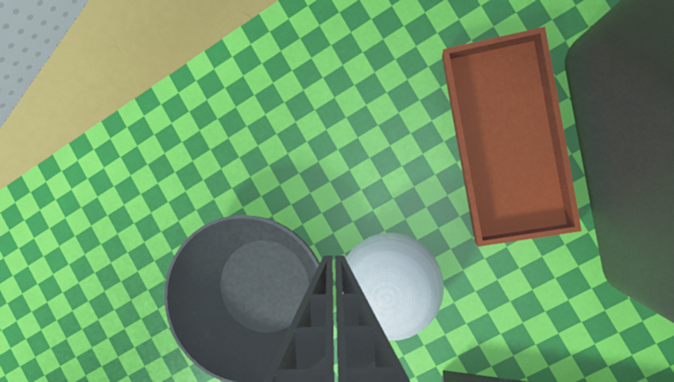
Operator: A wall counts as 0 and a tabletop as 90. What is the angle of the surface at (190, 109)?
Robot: 90°
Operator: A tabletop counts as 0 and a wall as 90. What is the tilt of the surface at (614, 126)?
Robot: 90°
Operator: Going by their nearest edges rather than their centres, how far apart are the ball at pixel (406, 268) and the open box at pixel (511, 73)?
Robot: 0.9 inches
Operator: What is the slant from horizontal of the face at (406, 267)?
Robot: 37°
